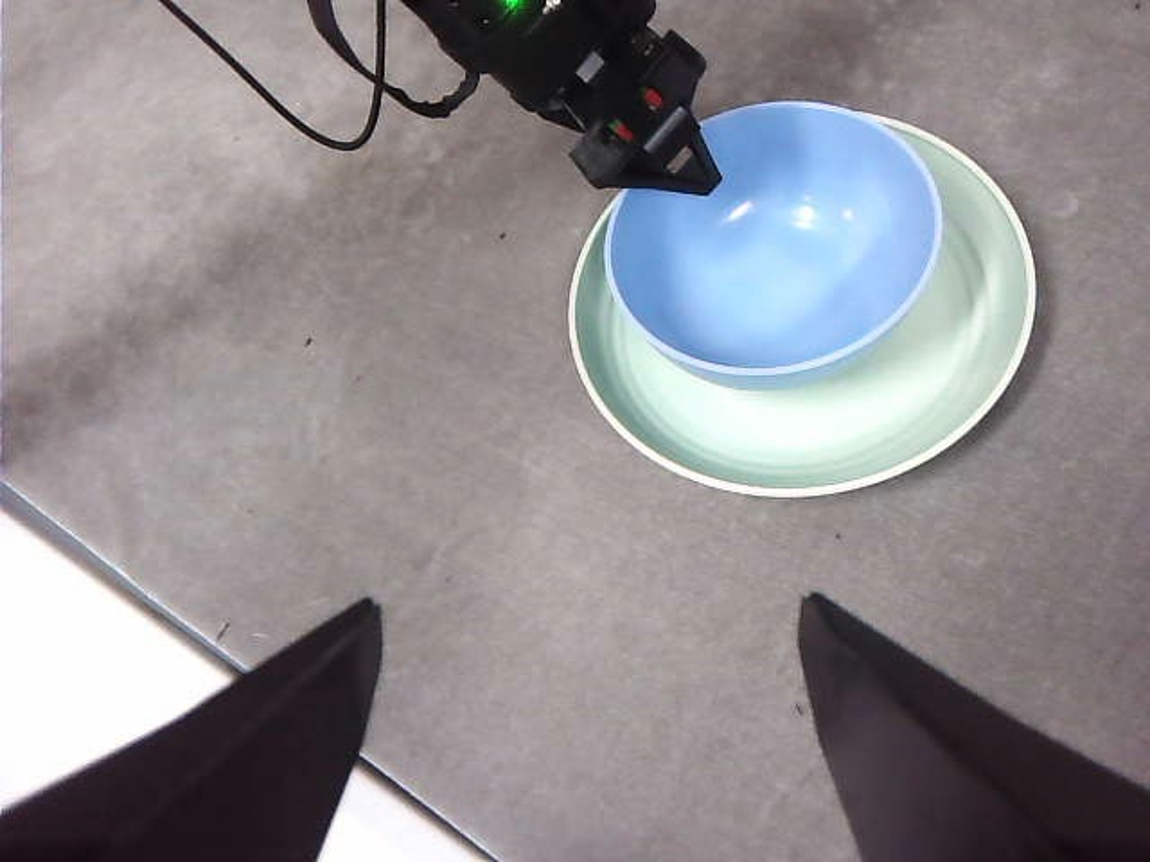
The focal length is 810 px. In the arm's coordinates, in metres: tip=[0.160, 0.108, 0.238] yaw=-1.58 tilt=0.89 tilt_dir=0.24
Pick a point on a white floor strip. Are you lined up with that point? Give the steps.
White floor strip: at (108, 667)
Going straight down, the gripper lands at: (753, 765)
Offset right in the picture ≈ -0.304 m
Offset up in the picture ≈ 0.048 m
Picture right, in the arm's axes = (cos(yaw), sin(yaw)) = (cos(-1.58), sin(-1.58)) = (-0.009, -1.000)
Picture up, in the arm's axes = (-sin(yaw), cos(yaw)) = (1.000, -0.009)
Move = offset right · picture right + offset up · picture up = -0.304 · (-0.009, -1.000) + 0.048 · (1.000, -0.009) = (0.051, 0.304) m
Goal = tip + move = (0.160, 0.108) + (0.051, 0.304) = (0.211, 0.412) m
Distance to move = √(0.051² + 0.304²) = 0.308 m
Lined up (within 0.02 m)? 0.308 ≥ 0.02, so no
